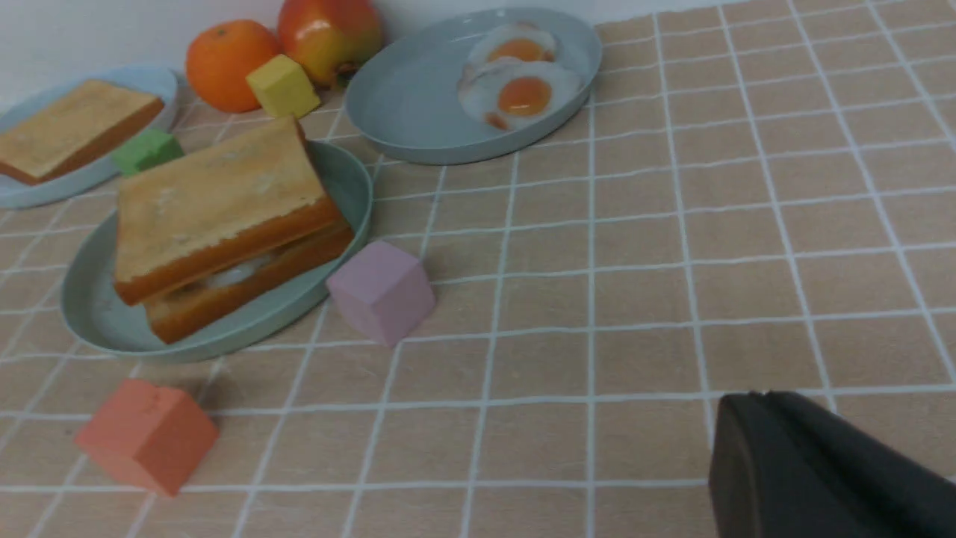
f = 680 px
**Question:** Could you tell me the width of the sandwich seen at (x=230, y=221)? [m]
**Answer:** 0.116 meters

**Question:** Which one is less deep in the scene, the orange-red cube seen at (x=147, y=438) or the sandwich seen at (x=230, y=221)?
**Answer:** the orange-red cube

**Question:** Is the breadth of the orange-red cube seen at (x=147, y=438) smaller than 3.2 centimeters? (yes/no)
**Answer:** no

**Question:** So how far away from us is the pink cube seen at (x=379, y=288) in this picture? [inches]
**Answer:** 12.6 inches

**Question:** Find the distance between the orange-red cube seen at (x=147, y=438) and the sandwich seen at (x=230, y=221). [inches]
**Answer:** 4.9 inches

